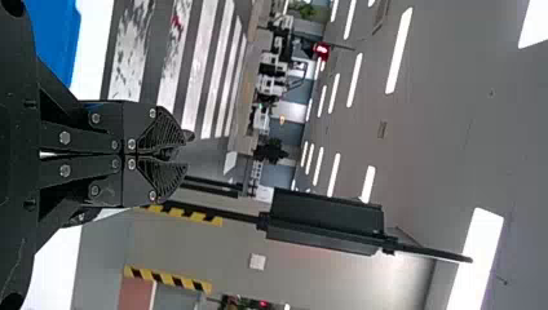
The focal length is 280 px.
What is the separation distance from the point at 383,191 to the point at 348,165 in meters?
1.84

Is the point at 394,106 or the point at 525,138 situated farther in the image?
the point at 394,106

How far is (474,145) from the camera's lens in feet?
7.18

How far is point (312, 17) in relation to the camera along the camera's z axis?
11204mm

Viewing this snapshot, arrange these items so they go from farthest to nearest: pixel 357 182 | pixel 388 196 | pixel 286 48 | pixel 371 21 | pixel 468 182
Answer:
pixel 286 48, pixel 371 21, pixel 357 182, pixel 388 196, pixel 468 182

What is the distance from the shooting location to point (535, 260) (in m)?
1.55

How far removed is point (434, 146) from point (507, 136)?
2.723 feet

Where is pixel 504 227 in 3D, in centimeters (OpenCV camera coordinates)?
(147.9, 48.0, 178.1)

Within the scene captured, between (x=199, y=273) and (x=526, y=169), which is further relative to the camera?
(x=199, y=273)

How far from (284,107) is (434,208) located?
33.149 feet

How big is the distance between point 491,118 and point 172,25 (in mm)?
2668

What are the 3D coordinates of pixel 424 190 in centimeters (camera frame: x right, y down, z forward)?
(149.4, 37.0, 277.4)

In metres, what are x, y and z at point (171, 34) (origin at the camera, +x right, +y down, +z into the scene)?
(-0.899, -1.039, 2.418)

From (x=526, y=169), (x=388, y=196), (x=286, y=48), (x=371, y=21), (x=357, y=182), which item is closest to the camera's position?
(x=526, y=169)

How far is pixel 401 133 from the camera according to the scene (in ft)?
11.54

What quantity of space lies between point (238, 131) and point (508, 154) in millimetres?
5315

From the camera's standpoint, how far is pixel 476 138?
7.198ft

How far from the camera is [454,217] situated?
2.27 meters

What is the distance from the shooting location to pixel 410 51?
3691 mm

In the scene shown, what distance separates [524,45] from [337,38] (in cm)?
808.1

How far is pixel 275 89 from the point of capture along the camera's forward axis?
29.368ft

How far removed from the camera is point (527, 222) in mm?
1638
